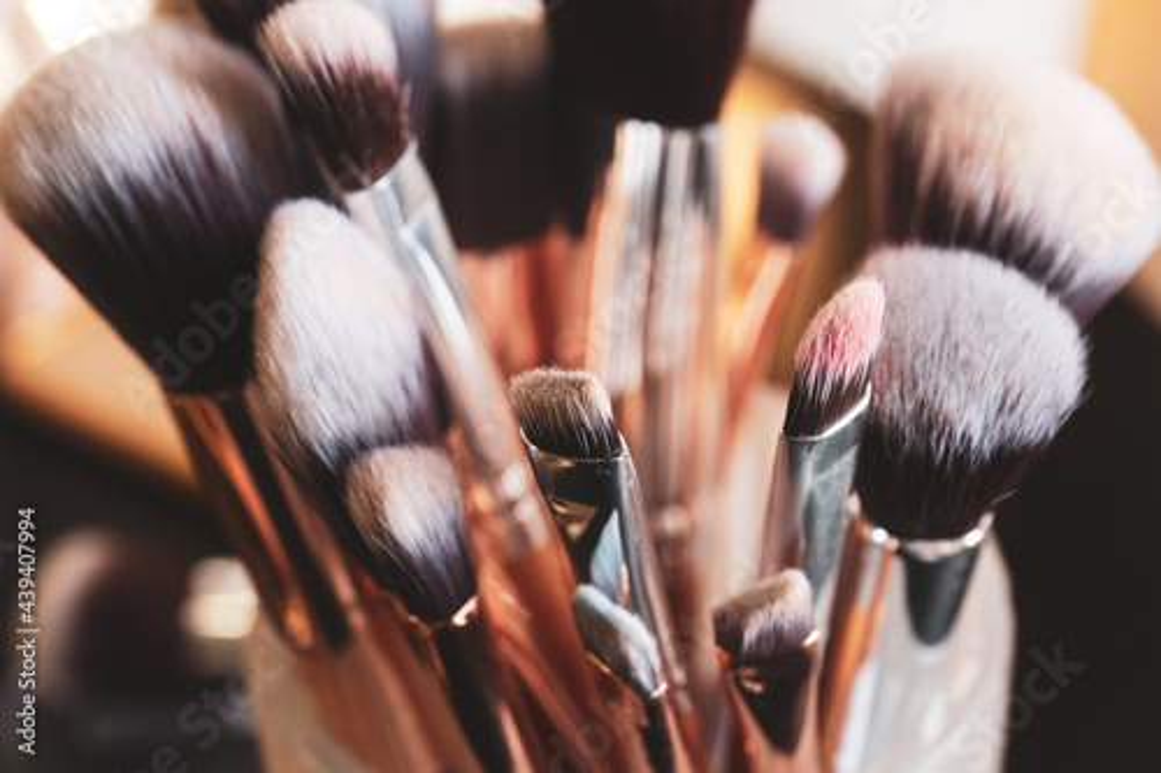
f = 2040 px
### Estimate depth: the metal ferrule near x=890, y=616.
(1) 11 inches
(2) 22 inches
1

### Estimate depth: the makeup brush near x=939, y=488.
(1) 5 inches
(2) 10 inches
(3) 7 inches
2

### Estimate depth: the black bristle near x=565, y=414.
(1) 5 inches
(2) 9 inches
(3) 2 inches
2

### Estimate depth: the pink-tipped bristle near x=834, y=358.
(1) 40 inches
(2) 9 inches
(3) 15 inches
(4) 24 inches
2

